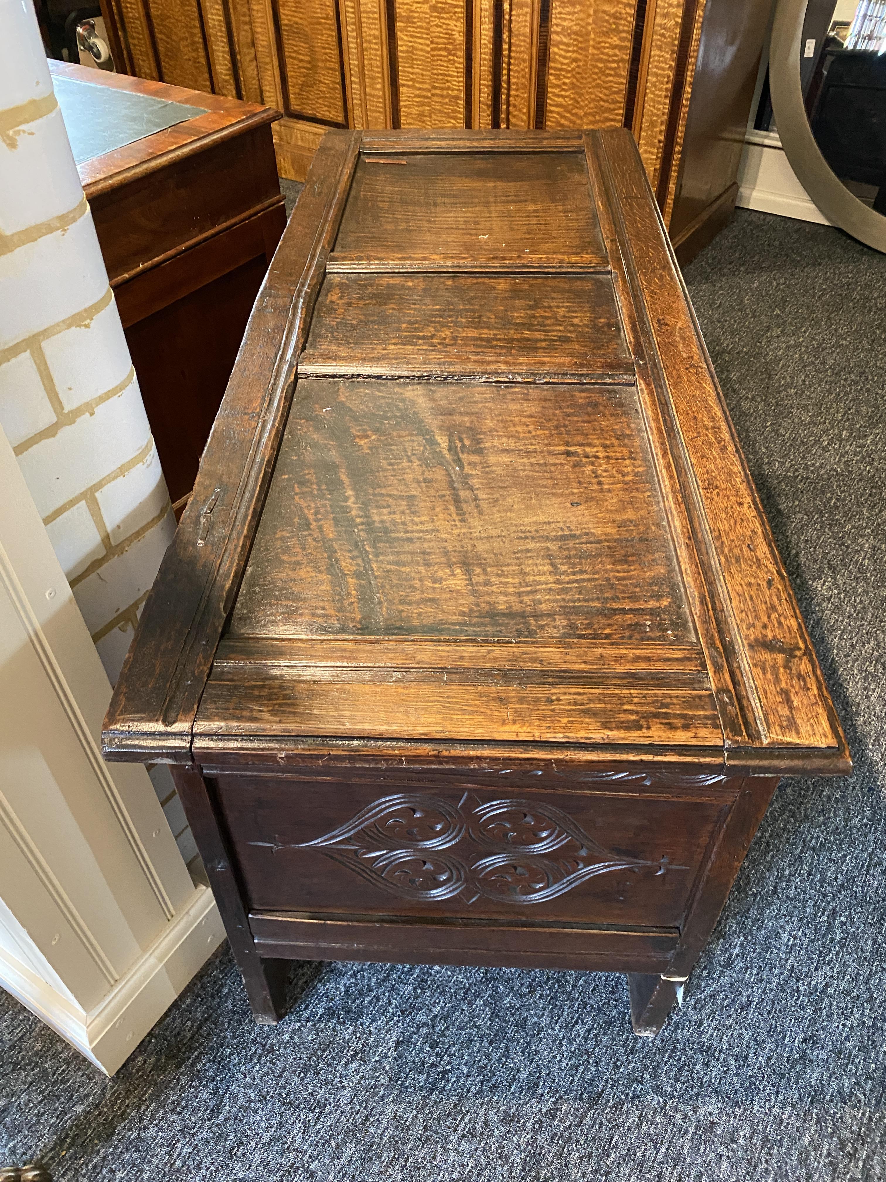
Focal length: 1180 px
the wooden panel on lid located at 464,518 distance from viewpoint	1.2 m
pixel 502,580 compared to pixel 497,1006, nearer	pixel 502,580
pixel 555,924 depth value	1.2 m
d(the square wooden leg located at 232,901, pixel 555,924)	0.3 m
lens-to-carved front panel located at 465,851 distance	1.2 m
nearer to lens (the square wooden leg located at 232,901 / pixel 720,1011)	the square wooden leg located at 232,901
